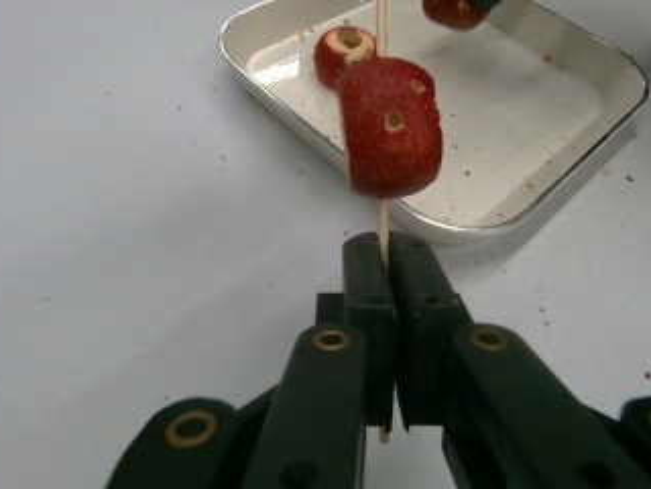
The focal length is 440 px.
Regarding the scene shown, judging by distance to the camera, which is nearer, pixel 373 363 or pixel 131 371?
pixel 373 363

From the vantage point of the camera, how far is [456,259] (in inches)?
6.14

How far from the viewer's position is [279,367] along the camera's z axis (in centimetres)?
13.1

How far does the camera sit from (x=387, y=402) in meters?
0.08

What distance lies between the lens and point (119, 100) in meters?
0.19

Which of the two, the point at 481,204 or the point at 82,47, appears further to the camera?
the point at 82,47

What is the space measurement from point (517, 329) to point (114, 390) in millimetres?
124

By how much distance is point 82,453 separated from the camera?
117 millimetres

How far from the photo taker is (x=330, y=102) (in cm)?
19.2

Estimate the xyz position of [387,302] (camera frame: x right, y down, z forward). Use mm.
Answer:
(11, 10, 77)

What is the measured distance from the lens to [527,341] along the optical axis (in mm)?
141

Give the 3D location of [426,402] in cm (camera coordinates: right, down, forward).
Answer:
(1.7, 2.7, 7.4)

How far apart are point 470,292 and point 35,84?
0.20m

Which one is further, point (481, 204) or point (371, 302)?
point (481, 204)

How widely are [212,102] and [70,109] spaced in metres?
0.06

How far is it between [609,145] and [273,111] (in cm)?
15.0

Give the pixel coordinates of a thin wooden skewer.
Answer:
(383, 221)

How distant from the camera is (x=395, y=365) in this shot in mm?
81
